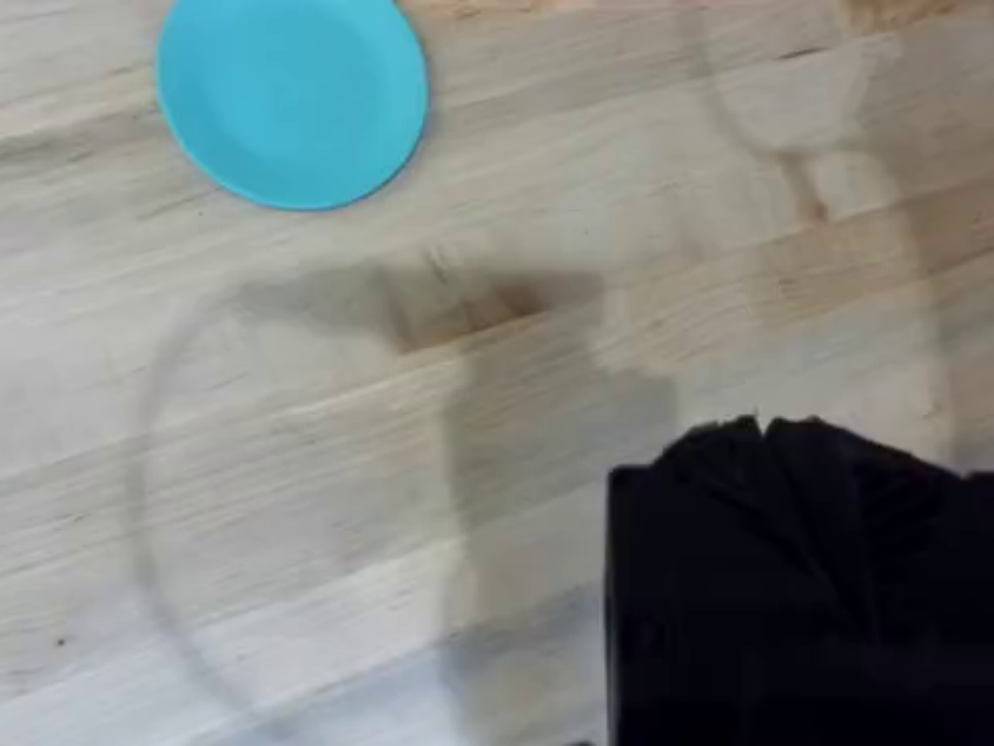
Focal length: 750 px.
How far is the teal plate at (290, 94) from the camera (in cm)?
32.1
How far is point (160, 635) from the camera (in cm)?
33.9
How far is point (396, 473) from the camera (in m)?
0.361
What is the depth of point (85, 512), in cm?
33.1
